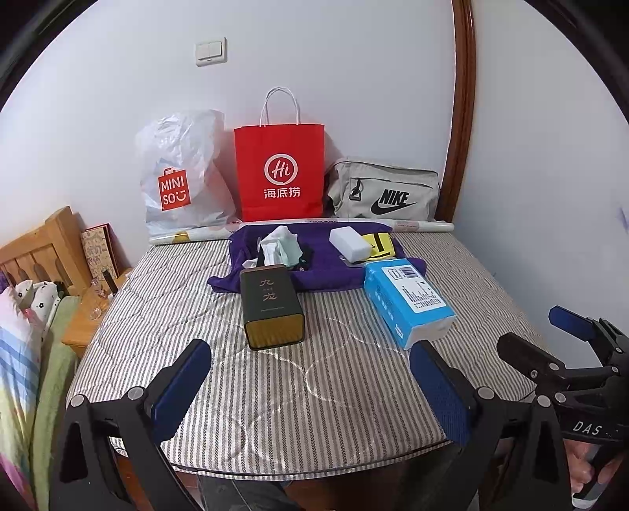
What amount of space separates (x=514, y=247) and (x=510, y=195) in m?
0.15

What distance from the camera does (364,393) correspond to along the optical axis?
277 mm

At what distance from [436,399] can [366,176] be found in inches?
24.60

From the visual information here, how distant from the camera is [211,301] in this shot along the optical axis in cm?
40.7

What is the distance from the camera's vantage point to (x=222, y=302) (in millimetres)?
407

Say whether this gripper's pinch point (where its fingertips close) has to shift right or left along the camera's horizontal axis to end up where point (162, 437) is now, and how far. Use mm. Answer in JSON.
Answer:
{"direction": "left", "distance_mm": 51}

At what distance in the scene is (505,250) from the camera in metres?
0.56

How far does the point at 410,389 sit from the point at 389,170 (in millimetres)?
563

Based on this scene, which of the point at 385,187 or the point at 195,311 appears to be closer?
the point at 195,311

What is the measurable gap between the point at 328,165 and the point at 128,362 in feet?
2.32

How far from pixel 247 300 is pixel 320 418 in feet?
0.59

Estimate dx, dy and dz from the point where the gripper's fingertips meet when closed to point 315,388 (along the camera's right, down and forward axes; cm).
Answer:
(0.6, 11.2, 15.3)

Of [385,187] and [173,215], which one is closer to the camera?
[173,215]

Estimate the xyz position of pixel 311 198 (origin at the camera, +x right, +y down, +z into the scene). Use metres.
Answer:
(0.003, -0.201, 0.633)

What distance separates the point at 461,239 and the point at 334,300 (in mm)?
642

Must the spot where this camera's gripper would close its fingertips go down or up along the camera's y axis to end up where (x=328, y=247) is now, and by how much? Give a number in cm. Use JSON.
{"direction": "up", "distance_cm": 9.3}

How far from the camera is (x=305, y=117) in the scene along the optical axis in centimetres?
58.9

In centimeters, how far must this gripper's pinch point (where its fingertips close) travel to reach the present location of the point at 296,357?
20.8

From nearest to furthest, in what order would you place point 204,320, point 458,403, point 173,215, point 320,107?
point 458,403
point 204,320
point 173,215
point 320,107

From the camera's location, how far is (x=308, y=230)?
58.3 centimetres

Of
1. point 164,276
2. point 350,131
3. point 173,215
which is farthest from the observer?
point 350,131

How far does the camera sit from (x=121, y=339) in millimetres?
313

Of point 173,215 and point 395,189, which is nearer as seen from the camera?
point 173,215

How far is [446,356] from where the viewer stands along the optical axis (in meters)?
0.32

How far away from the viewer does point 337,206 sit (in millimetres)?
681

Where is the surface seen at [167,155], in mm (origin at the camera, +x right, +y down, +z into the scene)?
(-347, -284, 460)

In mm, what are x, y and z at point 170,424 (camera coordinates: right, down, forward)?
(-51, 55, 63)
